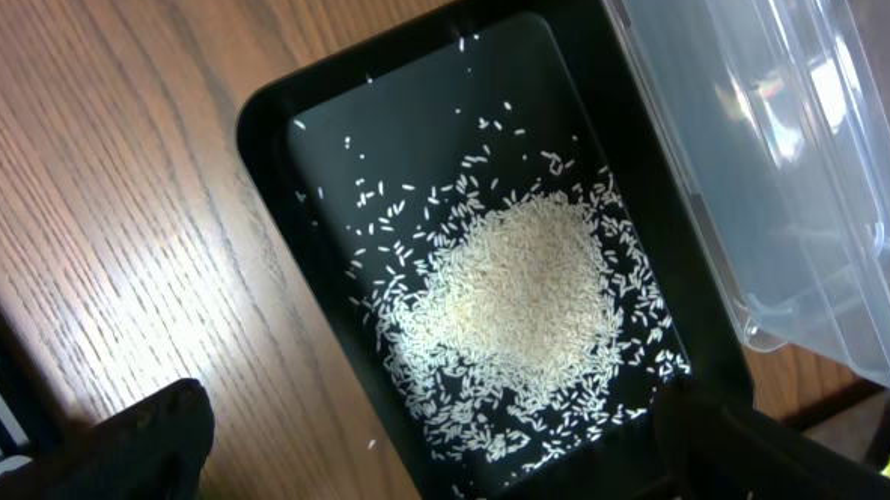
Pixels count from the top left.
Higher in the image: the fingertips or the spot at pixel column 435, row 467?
The fingertips.
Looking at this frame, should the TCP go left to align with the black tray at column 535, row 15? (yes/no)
No.
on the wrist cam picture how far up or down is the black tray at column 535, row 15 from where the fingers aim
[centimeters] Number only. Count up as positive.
6.0
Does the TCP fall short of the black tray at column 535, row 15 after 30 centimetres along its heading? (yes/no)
No.
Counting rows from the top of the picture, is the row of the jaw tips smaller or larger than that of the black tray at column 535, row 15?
Larger.
